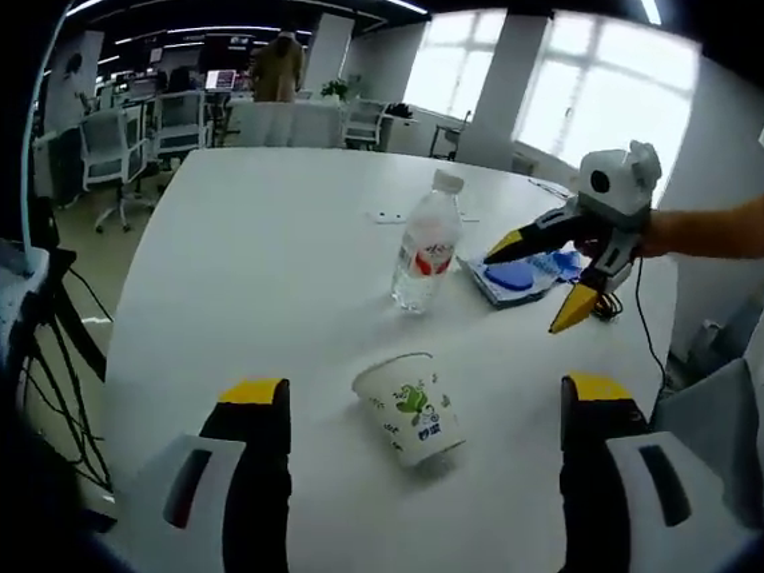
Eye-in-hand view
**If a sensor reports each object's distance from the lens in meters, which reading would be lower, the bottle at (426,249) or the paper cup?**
The paper cup

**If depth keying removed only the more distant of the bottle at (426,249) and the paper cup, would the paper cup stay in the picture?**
Yes

